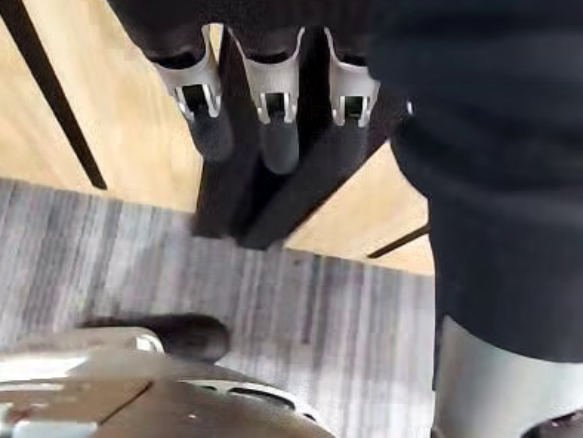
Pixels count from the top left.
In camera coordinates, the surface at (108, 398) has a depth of 0.161 m.
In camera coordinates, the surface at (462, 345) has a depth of 0.081 m.
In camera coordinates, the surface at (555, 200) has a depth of 0.058 m.
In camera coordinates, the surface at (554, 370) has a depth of 0.073 m.
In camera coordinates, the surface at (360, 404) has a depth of 0.661 m.
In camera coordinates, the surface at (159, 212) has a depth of 0.655 m.
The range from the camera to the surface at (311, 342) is 0.662 m.
